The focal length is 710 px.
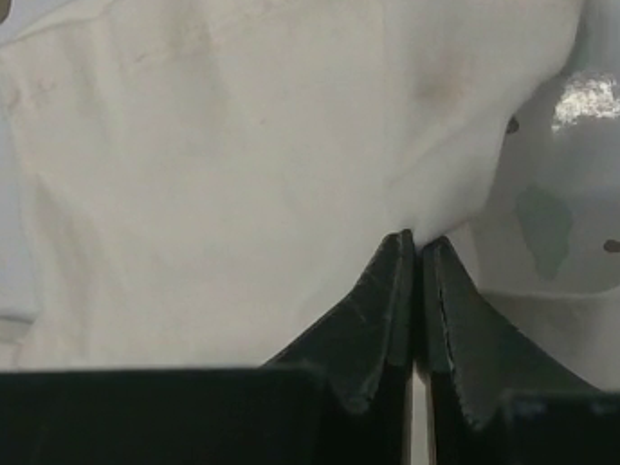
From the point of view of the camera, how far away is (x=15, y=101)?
224mm

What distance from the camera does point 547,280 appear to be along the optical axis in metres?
0.161

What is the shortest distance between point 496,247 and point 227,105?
0.264 ft

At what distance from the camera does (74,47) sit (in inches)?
8.26

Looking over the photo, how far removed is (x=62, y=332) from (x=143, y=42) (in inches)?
3.71

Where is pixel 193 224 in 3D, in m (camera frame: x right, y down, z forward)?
(-0.031, -0.003, 0.205)

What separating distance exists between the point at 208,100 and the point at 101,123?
36 mm

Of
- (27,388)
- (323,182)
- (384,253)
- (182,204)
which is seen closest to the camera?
(27,388)

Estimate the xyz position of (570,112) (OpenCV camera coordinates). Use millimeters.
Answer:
(58, -27, 151)

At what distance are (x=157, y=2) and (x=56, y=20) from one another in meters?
0.037

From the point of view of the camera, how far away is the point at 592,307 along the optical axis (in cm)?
15.7

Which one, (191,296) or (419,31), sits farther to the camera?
(191,296)

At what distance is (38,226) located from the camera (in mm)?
230

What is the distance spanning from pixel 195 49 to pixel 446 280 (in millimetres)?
110

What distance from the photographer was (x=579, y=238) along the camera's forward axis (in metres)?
0.156

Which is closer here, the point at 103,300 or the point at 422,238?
the point at 422,238

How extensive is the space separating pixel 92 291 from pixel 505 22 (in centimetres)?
14.6

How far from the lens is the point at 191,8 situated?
0.625 ft

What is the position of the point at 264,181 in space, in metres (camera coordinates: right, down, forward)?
(-0.012, -0.014, 0.191)

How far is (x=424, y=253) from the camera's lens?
134 mm

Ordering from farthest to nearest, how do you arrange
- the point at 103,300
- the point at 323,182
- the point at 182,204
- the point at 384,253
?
the point at 103,300, the point at 182,204, the point at 323,182, the point at 384,253

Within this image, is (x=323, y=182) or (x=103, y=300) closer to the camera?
(x=323, y=182)

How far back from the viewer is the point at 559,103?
0.499 ft
